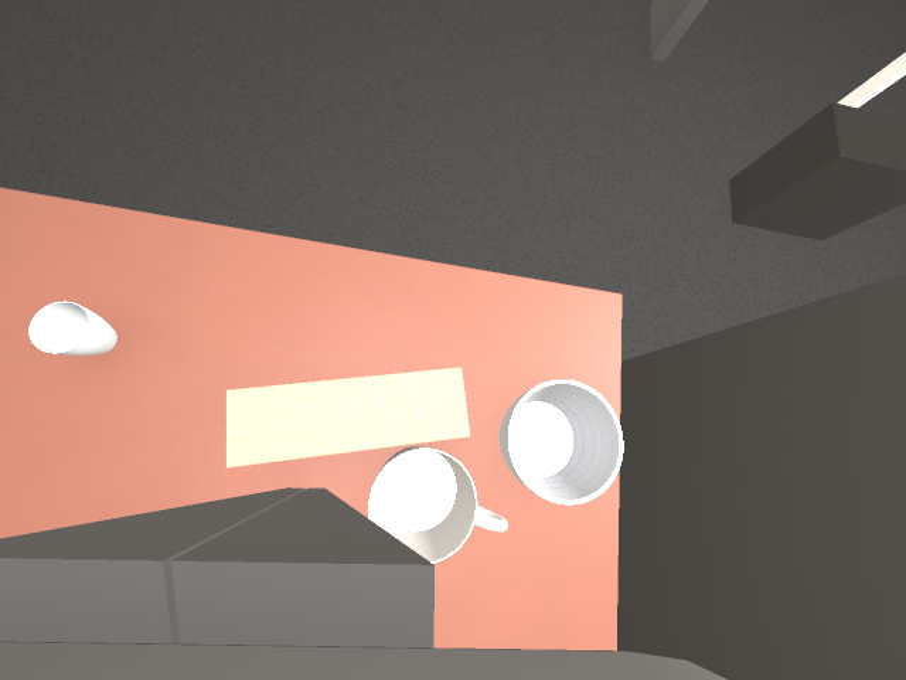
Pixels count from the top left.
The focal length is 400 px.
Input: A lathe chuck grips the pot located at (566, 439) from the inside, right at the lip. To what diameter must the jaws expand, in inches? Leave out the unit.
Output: 4.1
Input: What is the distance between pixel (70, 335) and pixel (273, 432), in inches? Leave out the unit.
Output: 10.3
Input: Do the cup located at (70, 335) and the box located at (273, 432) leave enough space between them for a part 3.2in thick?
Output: yes
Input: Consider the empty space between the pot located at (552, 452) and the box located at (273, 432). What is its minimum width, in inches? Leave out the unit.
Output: 1.6
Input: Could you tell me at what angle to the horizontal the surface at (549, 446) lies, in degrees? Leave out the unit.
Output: 0
